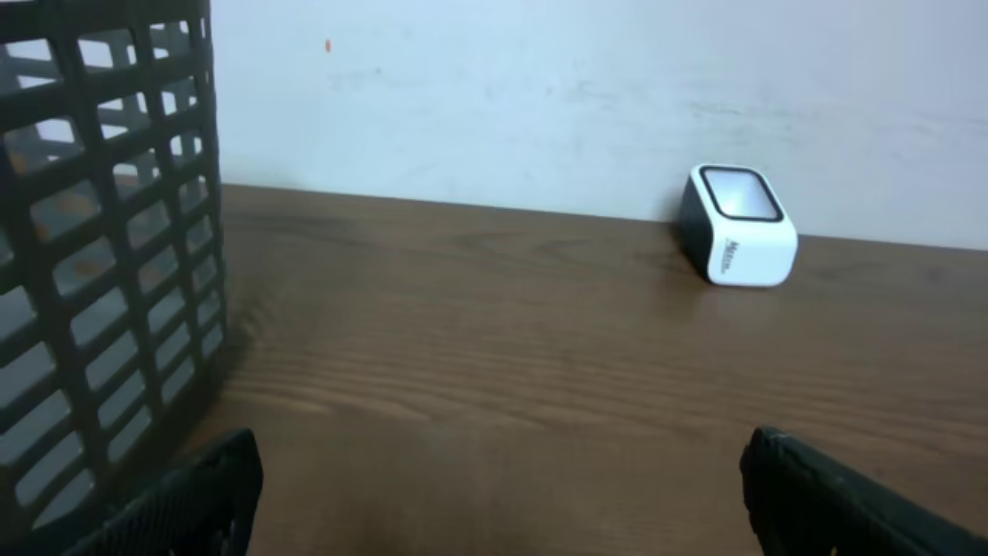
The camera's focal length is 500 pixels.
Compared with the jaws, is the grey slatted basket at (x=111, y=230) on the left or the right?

I'd say left.

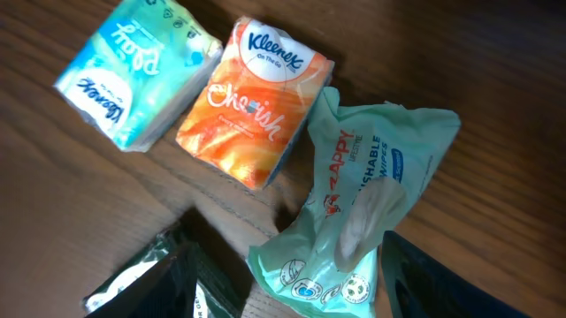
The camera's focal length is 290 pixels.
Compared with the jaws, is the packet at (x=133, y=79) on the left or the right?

I'd say left.

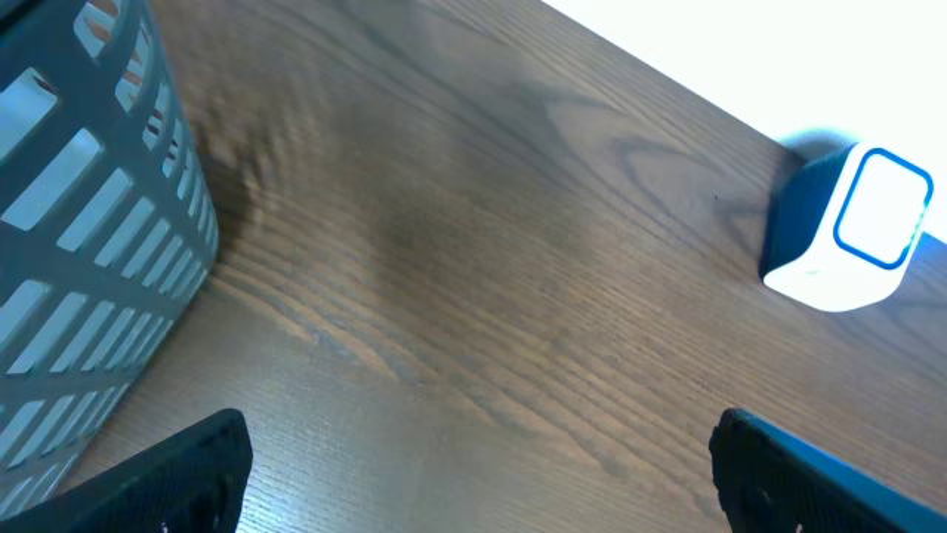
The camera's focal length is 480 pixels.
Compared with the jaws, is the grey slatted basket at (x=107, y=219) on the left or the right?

I'd say left.

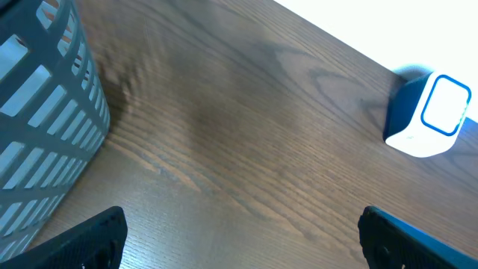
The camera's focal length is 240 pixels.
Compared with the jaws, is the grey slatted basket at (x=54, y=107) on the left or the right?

I'd say left.

